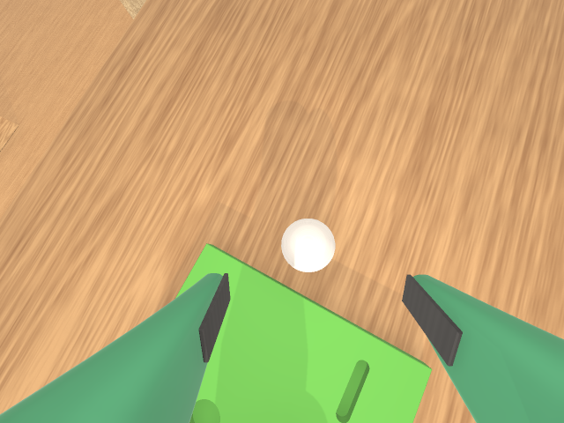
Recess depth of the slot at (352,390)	7mm
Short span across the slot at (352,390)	9mm
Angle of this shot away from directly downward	15°
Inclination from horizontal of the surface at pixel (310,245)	8°
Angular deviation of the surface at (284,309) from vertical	90°
